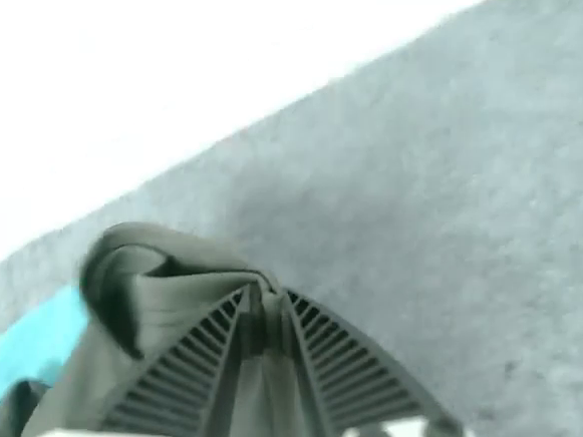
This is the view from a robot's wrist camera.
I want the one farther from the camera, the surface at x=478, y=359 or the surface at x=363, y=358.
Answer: The surface at x=478, y=359
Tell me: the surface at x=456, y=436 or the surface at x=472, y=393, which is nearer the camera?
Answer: The surface at x=456, y=436
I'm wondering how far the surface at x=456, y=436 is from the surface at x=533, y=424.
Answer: Approximately 0.226 m
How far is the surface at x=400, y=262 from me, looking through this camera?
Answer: Approximately 0.288 m
